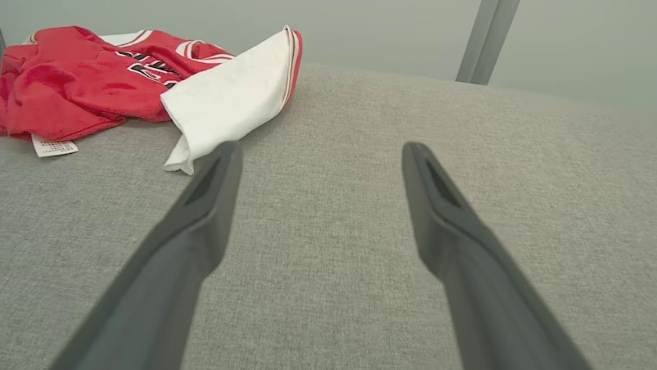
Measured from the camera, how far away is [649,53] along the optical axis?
71.3 cm

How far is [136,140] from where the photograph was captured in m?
0.285

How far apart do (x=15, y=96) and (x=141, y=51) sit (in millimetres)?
118

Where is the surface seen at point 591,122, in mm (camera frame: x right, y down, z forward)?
(275, -66, 419)

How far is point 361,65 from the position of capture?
27.90 inches

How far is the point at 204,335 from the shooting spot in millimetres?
189

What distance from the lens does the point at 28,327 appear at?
0.181 meters

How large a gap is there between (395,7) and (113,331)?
2.254 feet

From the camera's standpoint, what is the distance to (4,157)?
25.5 centimetres

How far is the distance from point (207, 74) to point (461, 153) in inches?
8.39

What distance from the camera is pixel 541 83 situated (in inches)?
29.25

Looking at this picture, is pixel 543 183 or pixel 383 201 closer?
pixel 383 201

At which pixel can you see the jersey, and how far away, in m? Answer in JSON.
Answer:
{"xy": [65, 89], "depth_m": 0.286}

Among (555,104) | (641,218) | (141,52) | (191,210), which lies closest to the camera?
(191,210)

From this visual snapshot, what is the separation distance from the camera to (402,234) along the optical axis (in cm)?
25.2

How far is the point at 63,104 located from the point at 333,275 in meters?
0.228

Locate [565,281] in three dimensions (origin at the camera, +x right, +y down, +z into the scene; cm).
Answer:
(14.3, 5.7, 25.2)

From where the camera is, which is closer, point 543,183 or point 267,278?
point 267,278
